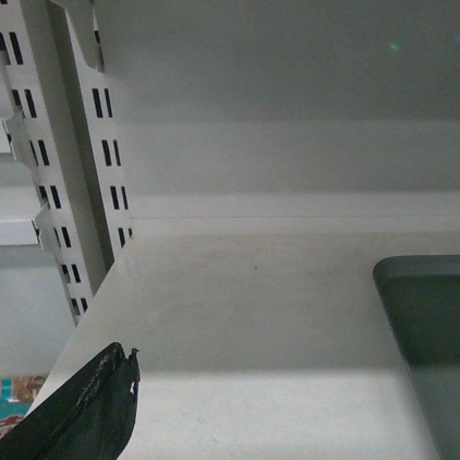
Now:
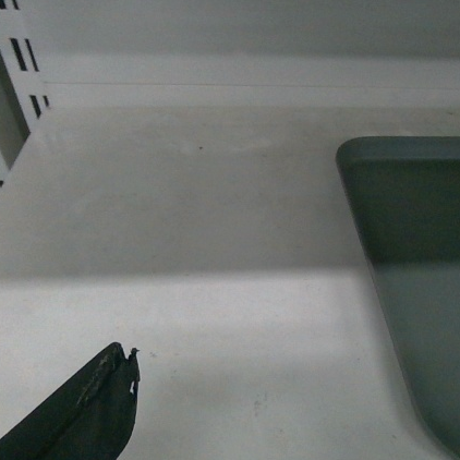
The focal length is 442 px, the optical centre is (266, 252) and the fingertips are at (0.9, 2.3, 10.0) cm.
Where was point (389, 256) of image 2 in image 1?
[424, 358]
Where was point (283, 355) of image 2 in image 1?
[330, 444]
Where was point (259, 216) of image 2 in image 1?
[306, 324]
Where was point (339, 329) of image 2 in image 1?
[381, 423]
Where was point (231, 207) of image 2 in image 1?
[282, 316]
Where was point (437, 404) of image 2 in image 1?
out of view
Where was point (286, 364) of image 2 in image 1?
[332, 452]
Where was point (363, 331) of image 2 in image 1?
[404, 426]
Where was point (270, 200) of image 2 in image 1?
[316, 310]
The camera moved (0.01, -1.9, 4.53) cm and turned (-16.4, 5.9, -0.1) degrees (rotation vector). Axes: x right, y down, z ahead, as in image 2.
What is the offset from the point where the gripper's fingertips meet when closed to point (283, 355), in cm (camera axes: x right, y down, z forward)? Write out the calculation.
In image 1: (330, 444)
Lens distortion: small
Corrected for the turn = (330, 444) rotated by (16.4, -5.9, 0.1) degrees = (280, 306)
Disparity in y = 306 - 355 = -49 px
Pixels from centre = 306 - 252 = 54 px
Depth = (focal length * move down - pixels from centre * move ahead) / disparity = (442 * (-1.9) - 54 * 4.53) / (-49) = (-839.8 - 244.62) / (-49) = -1084.42 / (-49) = 22.1 cm
Right of the camera = (x - centre x) * depth / focal length = (283 - 266) * 22.1 / 442 = 0.9 cm
Down from the camera = (y - centre y) * depth / focal length = (355 - 252) * 22.1 / 442 = 5.2 cm
Offset = (right, down, depth) - fingertips = (0.9, 5.2, 22.1) - (0.9, 2.3, 10.0) = (0.0, 2.9, 12.1) cm
Between the fingers? no
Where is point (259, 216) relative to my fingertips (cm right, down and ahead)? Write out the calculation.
In image 1: (306, 324)
Lens distortion: small
Corrected for the turn = (306, 324) rotated by (16.4, -5.9, 0.1) degrees = (260, 196)
Disparity in y = 196 - 216 = -20 px
Pixels from centre = 196 - 252 = -56 px
Depth = (focal length * move down - pixels from centre * move ahead) / disparity = (442 * (-1.9) - (-56) * 4.53) / (-20) = (-839.8 - (-253.68)) / (-20) = -586.12 / (-20) = 29.3 cm
Right of the camera = (x - centre x) * depth / focal length = (259 - 266) * 29.3 / 442 = -0.5 cm
Down from the camera = (y - centre y) * depth / focal length = (216 - 252) * 29.3 / 442 = -2.4 cm
Offset = (right, down, depth) - fingertips = (-0.5, -2.4, 29.3) - (0.9, 2.3, 10.0) = (-1.4, -4.7, 19.3) cm
Between the fingers? no
